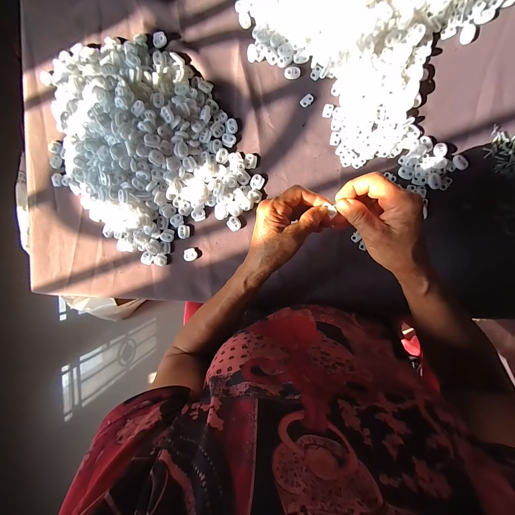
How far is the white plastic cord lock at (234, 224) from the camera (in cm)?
38.9
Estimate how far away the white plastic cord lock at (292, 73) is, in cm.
36.3
